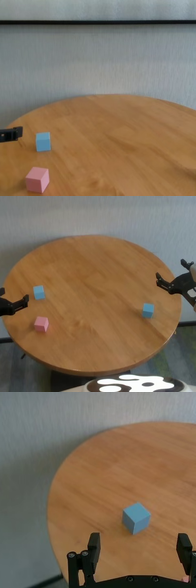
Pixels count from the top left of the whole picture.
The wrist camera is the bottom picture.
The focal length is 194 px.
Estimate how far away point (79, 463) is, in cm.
41.3
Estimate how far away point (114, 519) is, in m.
0.31
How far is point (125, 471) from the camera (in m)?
0.41
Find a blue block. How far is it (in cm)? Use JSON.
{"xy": [135, 518], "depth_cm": 27.9}
